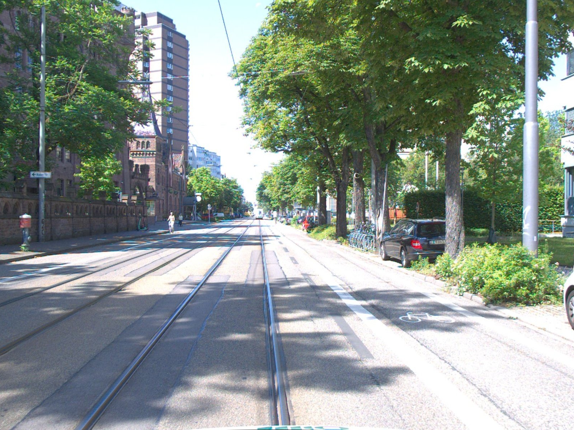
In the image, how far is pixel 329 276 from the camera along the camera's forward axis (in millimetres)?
14070

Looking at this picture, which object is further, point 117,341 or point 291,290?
point 291,290

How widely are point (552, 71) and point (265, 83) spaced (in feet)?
54.4

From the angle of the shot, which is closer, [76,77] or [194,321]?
[194,321]

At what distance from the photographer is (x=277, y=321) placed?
8.29 m

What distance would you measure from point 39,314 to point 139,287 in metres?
2.99

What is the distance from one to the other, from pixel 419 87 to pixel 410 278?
15.5 ft

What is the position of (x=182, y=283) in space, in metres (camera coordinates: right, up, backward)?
(-2.28, -1.42, -12.58)

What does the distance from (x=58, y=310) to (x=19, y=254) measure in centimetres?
1319

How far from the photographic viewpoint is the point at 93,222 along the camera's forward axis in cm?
3732

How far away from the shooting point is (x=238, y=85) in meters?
31.3

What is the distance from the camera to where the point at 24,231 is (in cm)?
2640

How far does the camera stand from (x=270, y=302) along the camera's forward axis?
1016 centimetres

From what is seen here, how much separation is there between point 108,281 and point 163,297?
297cm

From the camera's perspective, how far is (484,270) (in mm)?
11258

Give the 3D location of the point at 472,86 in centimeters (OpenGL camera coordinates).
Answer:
(452, 298, -1422)

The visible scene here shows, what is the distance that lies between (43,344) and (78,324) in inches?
45.6

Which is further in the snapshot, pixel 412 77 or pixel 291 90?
pixel 291 90

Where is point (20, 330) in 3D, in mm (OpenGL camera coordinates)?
(-3486, -1439, -7512)

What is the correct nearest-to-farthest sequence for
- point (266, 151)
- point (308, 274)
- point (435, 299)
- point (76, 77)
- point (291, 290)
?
point (435, 299), point (291, 290), point (308, 274), point (76, 77), point (266, 151)

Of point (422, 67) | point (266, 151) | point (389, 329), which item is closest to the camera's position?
point (389, 329)

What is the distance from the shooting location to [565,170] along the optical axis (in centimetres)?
3299

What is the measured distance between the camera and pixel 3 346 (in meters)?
6.59
